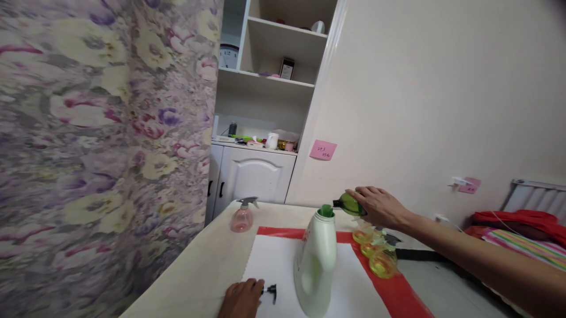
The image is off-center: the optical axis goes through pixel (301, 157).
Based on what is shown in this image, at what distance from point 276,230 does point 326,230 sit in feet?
1.146

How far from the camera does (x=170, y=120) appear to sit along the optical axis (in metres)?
0.430

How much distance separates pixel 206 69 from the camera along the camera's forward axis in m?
0.417

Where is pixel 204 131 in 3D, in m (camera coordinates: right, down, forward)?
(-0.313, -0.113, 0.464)

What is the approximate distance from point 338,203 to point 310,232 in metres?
0.138

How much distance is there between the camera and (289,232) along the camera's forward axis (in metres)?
0.635

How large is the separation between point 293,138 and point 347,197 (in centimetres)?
78.0

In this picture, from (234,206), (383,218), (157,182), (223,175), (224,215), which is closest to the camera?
(383,218)

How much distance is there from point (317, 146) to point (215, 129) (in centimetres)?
59.7

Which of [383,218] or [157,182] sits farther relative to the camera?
[157,182]

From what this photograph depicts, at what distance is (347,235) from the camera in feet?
2.246

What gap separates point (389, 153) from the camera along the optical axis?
0.926m

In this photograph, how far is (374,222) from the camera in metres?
0.322

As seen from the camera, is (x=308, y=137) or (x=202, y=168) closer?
(x=202, y=168)

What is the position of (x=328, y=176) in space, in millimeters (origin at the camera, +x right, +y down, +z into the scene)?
(177, 167, 935)

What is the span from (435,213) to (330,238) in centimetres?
129.5

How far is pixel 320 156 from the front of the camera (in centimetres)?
86.7

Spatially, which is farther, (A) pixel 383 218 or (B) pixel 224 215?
(B) pixel 224 215

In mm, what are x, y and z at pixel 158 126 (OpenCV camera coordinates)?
(-411, -117, 412)

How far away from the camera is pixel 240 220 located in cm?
61.2

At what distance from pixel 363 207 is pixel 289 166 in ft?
1.877

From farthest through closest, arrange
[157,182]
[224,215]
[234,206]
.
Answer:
[234,206]
[224,215]
[157,182]

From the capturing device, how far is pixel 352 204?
15.04 inches
